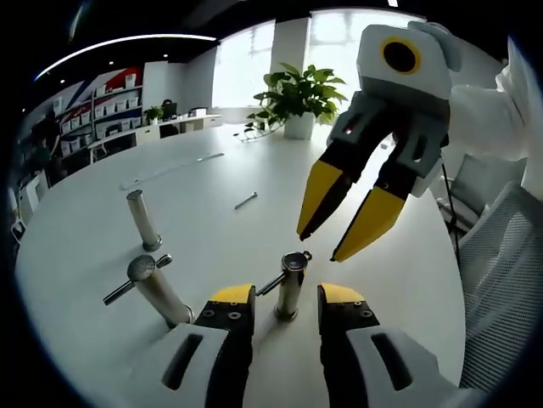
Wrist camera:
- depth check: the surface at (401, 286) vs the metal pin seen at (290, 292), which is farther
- The surface at (401, 286) is the more distant one.
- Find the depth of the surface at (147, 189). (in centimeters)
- Roughly 27.0 centimeters.
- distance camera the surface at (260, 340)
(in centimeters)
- It's 10.1 centimeters away.
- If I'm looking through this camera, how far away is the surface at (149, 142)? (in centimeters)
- 68.2 centimeters, roughly.
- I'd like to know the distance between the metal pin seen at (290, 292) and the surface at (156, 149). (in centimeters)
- Roughly 72.6 centimeters in a straight line.
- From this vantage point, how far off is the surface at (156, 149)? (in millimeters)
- 548 millimeters.
